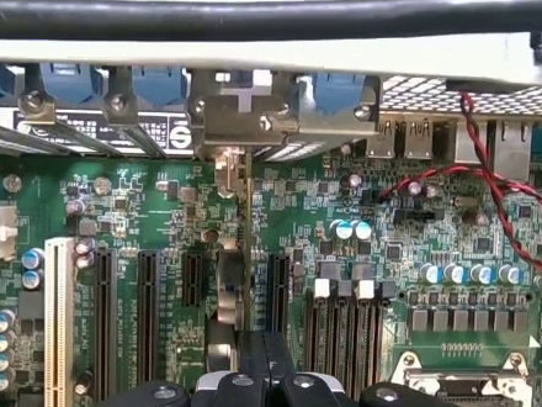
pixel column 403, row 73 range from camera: 8.5 centimetres
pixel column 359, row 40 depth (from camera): 8.2 centimetres
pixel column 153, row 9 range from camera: 7.4 centimetres
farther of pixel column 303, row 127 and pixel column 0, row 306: pixel column 0, row 306
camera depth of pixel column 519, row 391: 24.9 centimetres
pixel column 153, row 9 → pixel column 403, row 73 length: 4.2 centimetres
